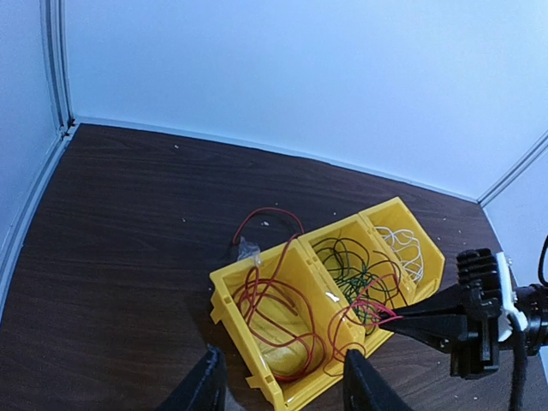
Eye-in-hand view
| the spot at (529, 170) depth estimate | 66.5 centimetres. |
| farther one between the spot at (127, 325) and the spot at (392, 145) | The spot at (392, 145). |
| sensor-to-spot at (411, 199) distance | 64.1 centimetres. |
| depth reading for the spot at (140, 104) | 47.2 centimetres. |
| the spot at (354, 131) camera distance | 57.8 centimetres. |
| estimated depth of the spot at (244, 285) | 32.9 centimetres. |
